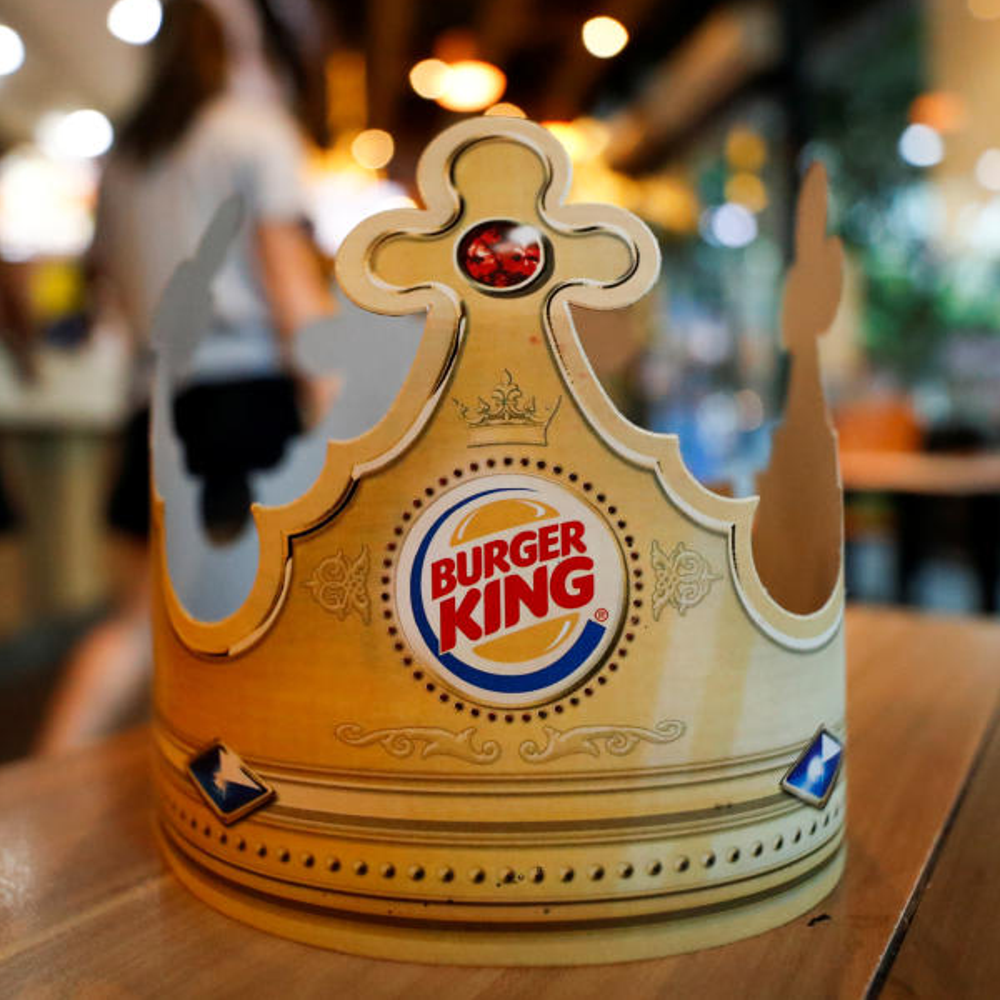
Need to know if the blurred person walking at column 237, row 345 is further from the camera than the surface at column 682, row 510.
yes
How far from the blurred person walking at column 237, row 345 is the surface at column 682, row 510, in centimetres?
162.0 cm
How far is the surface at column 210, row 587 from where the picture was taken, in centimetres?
101.9 cm
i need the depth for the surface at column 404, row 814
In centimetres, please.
68.5 cm
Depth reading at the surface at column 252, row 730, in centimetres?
72.7 cm
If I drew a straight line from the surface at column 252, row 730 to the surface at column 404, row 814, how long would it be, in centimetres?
11.7 cm
